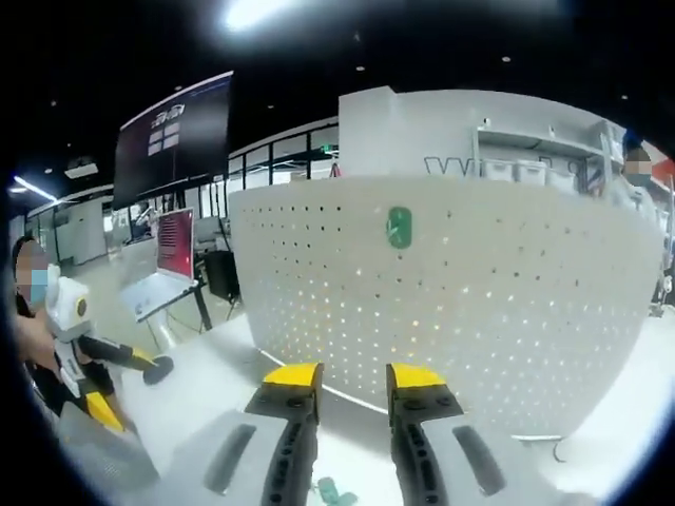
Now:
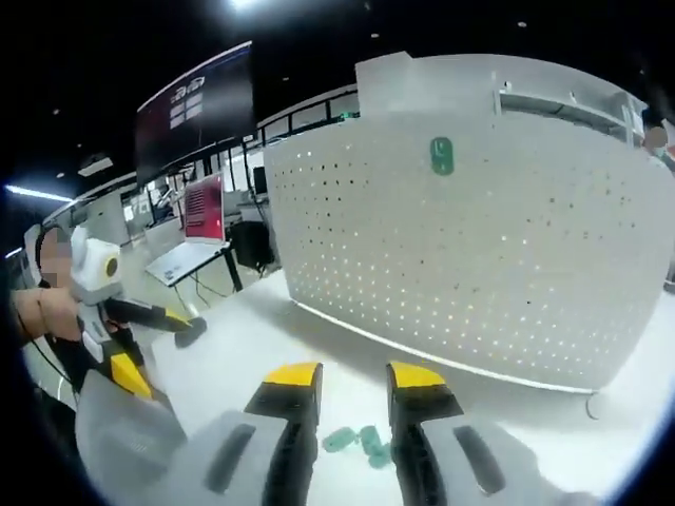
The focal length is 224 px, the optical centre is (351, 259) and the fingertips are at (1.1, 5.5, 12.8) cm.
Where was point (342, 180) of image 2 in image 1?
[306, 235]
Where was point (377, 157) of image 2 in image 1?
[339, 218]
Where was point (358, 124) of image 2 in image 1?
[324, 184]
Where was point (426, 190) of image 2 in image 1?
[386, 250]
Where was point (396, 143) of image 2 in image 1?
[355, 209]
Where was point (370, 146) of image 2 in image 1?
[334, 206]
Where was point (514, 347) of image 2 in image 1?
[478, 396]
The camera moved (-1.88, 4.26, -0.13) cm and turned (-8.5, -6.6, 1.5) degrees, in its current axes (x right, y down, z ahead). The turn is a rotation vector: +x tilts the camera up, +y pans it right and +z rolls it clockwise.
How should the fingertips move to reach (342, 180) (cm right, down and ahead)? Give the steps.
Same point in image 1: (306, 235)
Lens distortion: too large to triangulate
Depth ≈ 31.0 cm
Right of the camera ≈ -1.3 cm
Down from the camera ≈ -11.4 cm
From the fingertips = (right, down, depth) - fingertips = (-1.3, -11.4, 31.0) - (1.1, 5.5, 12.8) = (-2.4, -16.9, 18.2) cm
Is that point where the fingertips would close? no
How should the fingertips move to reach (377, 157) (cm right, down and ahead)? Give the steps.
Same point in image 1: (339, 218)
Lens distortion: too large to triangulate
Depth ≈ 26.4 cm
Right of the camera ≈ 3.3 cm
Down from the camera ≈ -13.0 cm
From the fingertips = (right, down, depth) - fingertips = (3.3, -13.0, 26.4) - (1.1, 5.5, 12.8) = (2.2, -18.5, 13.6) cm
Is that point where the fingertips would close? no
